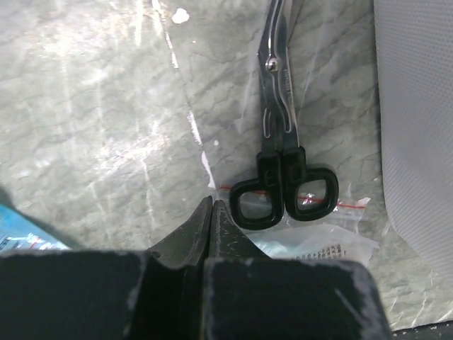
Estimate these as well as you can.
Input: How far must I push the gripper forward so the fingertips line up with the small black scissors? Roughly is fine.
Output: about 14 mm
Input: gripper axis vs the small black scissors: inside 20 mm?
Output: no
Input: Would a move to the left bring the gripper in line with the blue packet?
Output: yes
